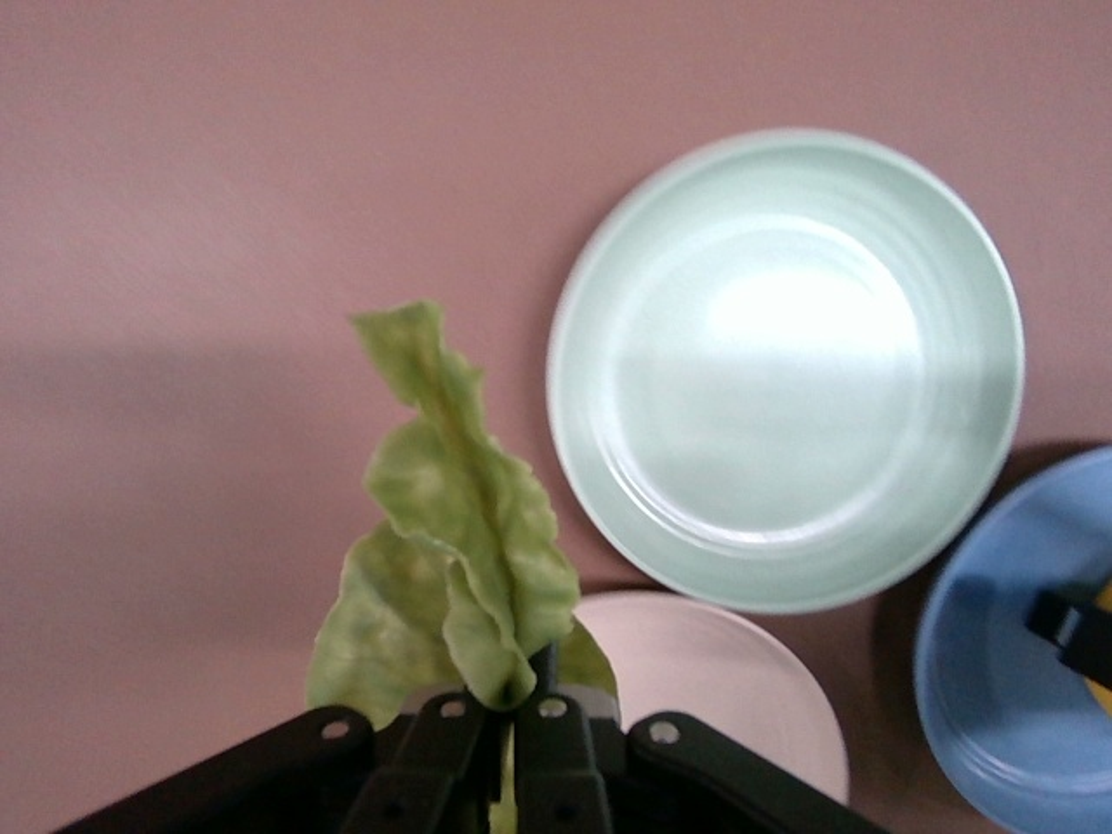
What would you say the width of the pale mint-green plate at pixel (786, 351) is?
Something like 202 millimeters.

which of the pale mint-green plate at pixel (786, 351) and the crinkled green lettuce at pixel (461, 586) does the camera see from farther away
The pale mint-green plate is the farther one.

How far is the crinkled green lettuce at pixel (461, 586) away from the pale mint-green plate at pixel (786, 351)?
Close to 216 millimeters.

